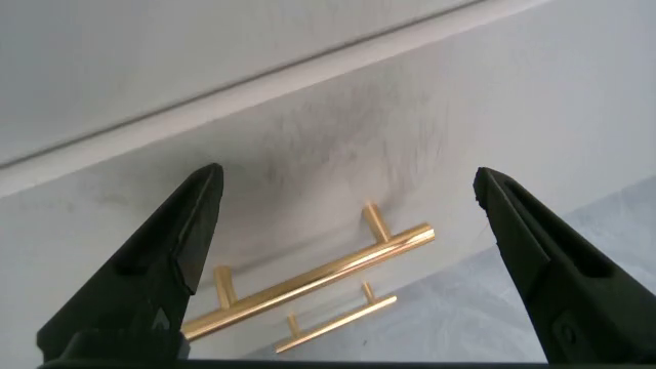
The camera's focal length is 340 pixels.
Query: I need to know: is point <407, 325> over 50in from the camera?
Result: No.
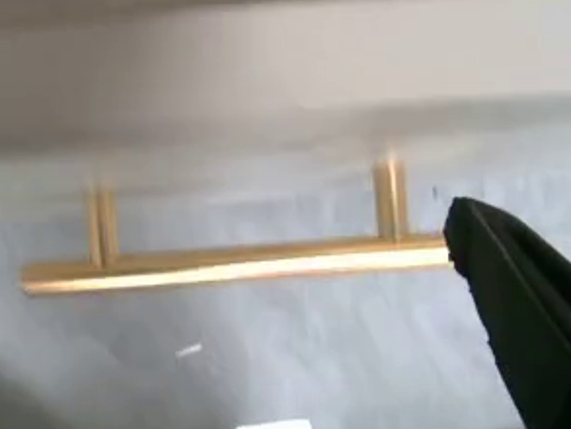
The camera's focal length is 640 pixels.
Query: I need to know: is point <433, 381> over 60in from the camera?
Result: No.
